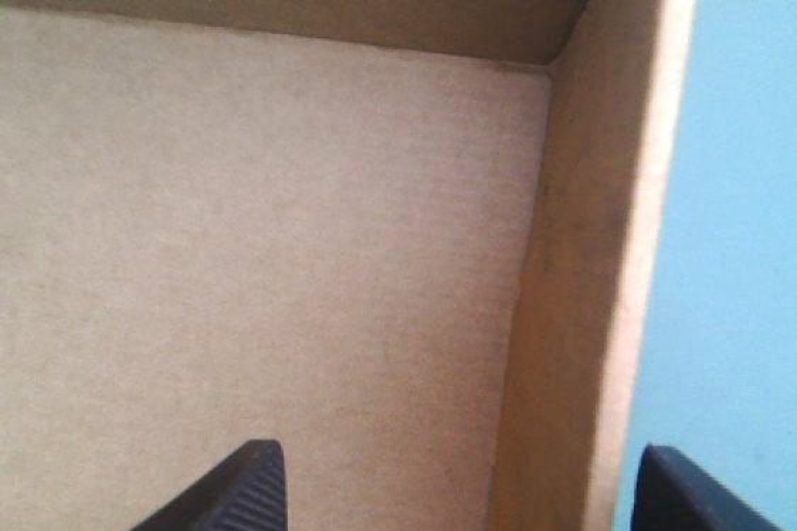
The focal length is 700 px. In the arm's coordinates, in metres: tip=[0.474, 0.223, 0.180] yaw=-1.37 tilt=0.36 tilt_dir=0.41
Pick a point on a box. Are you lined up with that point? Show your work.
Box: pixel (370, 256)
Going straight down, the gripper lands at: (473, 434)
Error right in the image ≈ -0.026 m
Error up in the image ≈ 0.044 m
Image right, in the arm's axes = (cos(yaw), sin(yaw)) = (cos(-1.37), sin(-1.37)) = (0.199, -0.980)
Image up, in the arm's axes = (-sin(yaw), cos(yaw)) = (0.980, 0.199)
Move = error right × image right + error up × image up = -0.026 × (0.199, -0.980) + 0.044 × (0.980, 0.199) = (0.038, 0.034) m
Target = tip + move = (0.474, 0.223) + (0.038, 0.034) = (0.512, 0.257) m
Length of the move = √(0.038² + 0.034²) = 0.051 m
Lined up (within 0.02 m)? 0.051 ≥ 0.02, so no
